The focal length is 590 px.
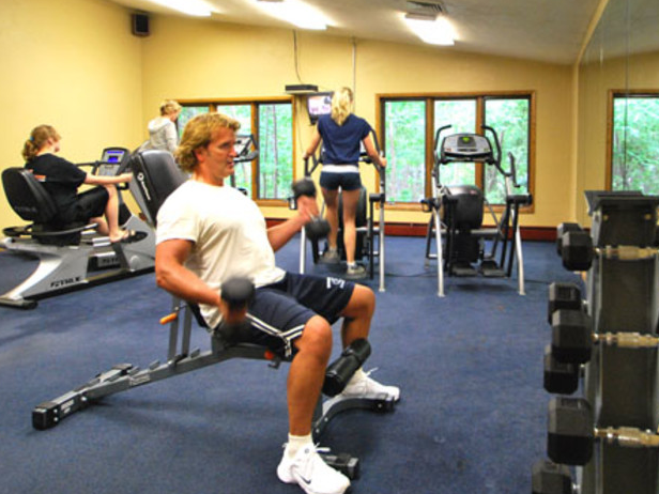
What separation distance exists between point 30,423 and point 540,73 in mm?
7068

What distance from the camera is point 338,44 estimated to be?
833 cm

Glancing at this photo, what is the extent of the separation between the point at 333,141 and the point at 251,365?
2.37 m

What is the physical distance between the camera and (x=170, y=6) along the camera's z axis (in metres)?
8.09

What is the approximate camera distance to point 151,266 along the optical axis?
19.2ft

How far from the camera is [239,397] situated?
272 cm

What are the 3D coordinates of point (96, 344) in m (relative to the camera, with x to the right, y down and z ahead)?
(-1.35, 0.57, 3.55)

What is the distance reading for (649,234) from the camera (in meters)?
1.22

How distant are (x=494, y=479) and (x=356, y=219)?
383cm

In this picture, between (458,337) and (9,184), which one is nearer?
(458,337)

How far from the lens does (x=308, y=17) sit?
7101 mm

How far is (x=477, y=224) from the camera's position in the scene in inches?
201

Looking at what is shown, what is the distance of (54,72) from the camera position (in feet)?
25.6

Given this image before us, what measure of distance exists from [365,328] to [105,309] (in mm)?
2681

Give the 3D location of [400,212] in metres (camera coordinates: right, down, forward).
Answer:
(1.01, -0.49, 8.32)

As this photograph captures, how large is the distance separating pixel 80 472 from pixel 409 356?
5.56ft

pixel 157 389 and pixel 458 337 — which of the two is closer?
pixel 157 389

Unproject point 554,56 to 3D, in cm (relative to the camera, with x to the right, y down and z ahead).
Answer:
(267, -227, 687)

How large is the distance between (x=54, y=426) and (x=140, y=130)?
768cm

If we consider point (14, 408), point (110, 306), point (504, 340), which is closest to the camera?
point (14, 408)

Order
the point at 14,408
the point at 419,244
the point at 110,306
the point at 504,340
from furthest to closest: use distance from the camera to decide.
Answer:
1. the point at 419,244
2. the point at 110,306
3. the point at 504,340
4. the point at 14,408

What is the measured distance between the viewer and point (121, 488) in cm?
200

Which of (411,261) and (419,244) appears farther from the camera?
(419,244)
